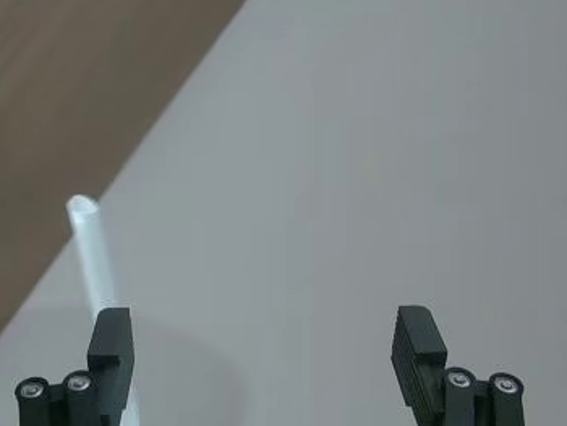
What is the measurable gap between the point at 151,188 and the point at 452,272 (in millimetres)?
371

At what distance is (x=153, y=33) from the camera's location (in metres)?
0.664

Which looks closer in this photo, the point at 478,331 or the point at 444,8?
the point at 478,331

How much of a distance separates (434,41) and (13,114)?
0.484m

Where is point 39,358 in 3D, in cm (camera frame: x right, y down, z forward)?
(-30.5, 18.2, 78.2)

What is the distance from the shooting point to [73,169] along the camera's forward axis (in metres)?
0.691

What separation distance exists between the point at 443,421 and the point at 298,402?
601 mm

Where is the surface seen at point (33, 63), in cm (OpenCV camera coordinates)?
(-21.1, -12.6, 52.0)

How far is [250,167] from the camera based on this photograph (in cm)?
77.4

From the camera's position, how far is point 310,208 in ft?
2.482

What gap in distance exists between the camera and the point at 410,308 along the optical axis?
18.0 centimetres

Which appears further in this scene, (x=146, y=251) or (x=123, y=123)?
(x=146, y=251)

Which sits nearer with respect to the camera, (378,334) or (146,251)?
(378,334)

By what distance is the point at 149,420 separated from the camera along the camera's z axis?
75.2 centimetres

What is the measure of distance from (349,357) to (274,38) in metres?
0.394

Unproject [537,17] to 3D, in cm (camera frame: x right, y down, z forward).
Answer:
(29.2, -22.7, 74.8)

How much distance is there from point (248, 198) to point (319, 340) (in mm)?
186

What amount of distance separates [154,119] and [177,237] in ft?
0.500

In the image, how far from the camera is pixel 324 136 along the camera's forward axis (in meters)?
0.765

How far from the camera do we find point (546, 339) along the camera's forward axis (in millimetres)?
699

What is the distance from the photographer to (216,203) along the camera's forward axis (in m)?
0.774
